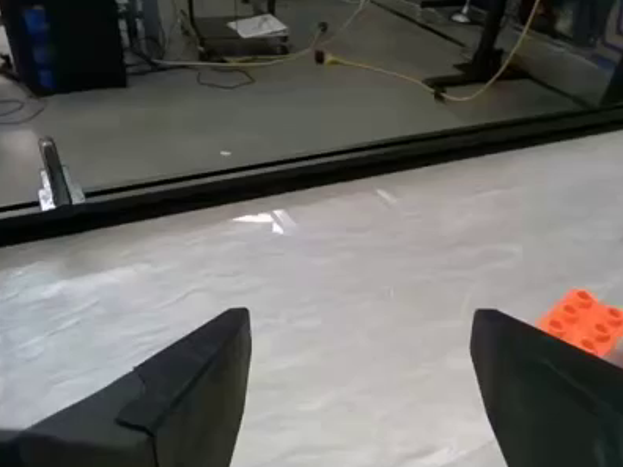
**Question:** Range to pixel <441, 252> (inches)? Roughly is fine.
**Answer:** approximately 13 in

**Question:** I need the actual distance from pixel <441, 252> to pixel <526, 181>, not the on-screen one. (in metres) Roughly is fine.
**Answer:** approximately 0.14 m

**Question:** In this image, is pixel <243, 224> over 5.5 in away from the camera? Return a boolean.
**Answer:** true

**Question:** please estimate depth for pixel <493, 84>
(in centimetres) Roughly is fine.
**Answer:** approximately 263 cm

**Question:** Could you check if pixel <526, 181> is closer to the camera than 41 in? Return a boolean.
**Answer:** true

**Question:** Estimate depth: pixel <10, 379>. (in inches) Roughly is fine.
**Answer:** approximately 9 in

